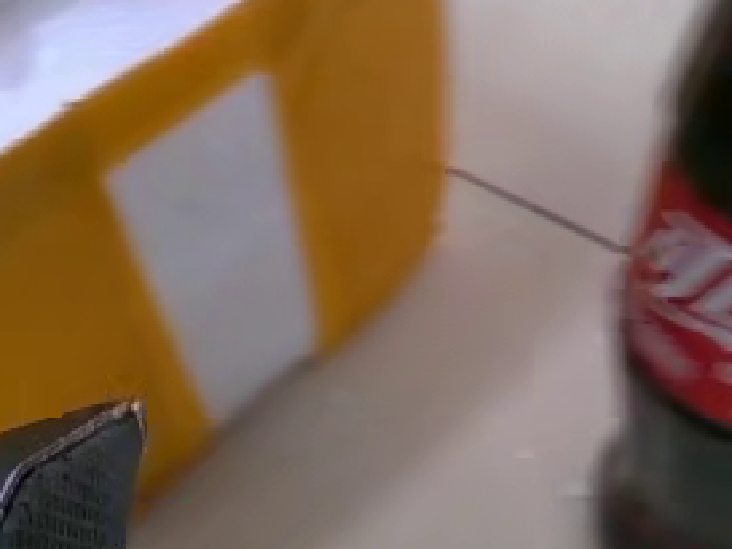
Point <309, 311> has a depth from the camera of 25.4 cm.
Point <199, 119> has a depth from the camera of 19.0 cm.
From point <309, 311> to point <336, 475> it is 3.9 cm.
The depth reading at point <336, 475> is 24.8 cm.
